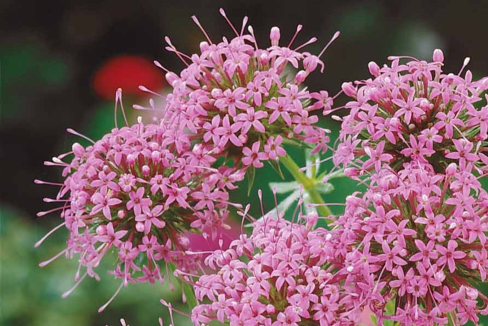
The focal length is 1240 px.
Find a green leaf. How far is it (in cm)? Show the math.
Position in the image: (283, 205)
Edge pixels: (261, 219), (300, 192)
Span in the image = sqrt((300 - 261)^2 + (219 - 192)^2) = 47 px
Actual span ≈ 1.4 cm
Distance from the camera = focal length * actual span / span in the image = 1240 * 1.4 / 47 = 36.9 cm
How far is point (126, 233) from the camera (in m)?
0.325
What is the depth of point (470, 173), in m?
0.306
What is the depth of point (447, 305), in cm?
29.4
